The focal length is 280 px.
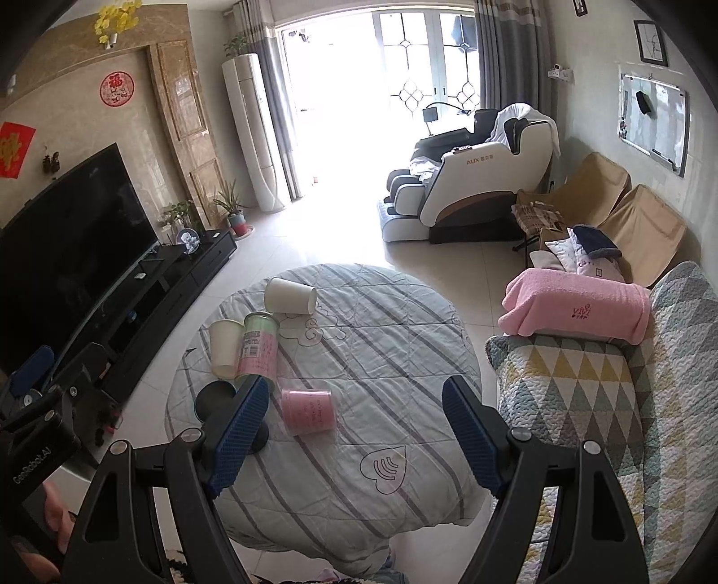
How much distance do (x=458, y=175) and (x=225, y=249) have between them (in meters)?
1.819

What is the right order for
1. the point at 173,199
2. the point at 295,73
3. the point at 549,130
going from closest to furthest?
the point at 549,130, the point at 173,199, the point at 295,73

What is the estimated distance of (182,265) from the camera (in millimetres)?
1743

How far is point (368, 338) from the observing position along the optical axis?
483mm

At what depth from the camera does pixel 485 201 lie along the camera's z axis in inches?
63.44

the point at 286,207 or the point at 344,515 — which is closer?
the point at 344,515

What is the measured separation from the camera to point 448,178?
1490 millimetres

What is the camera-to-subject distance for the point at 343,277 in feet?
1.982

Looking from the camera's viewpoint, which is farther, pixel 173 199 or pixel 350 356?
pixel 173 199

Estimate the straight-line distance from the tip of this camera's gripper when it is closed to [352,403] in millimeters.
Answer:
287

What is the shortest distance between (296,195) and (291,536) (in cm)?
306.6

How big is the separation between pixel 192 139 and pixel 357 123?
1.802m

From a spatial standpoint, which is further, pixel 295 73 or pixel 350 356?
pixel 295 73

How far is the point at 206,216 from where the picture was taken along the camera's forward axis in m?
2.126

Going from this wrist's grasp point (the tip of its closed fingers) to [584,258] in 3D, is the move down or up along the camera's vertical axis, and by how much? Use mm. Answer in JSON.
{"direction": "up", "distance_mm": 255}

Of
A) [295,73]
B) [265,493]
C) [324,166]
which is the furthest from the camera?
[324,166]

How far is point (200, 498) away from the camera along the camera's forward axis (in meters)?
0.052

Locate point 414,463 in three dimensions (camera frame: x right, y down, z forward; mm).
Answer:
(80, 204, 318)

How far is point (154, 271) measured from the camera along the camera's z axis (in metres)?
1.458

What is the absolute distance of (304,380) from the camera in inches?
17.14

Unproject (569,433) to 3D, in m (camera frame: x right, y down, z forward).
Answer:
(0.625, 0.364, 0.559)

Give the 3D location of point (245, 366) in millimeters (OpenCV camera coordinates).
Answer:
(-165, 88, 391)

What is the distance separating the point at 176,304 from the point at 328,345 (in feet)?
5.373

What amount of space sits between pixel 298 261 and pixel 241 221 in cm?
87.9

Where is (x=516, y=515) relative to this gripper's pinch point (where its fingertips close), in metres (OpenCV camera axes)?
(0.040, 0.016, -0.083)

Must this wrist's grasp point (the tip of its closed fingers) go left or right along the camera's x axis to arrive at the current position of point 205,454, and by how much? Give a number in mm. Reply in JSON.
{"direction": "left", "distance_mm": 48}

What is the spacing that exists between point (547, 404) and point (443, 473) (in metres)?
0.570
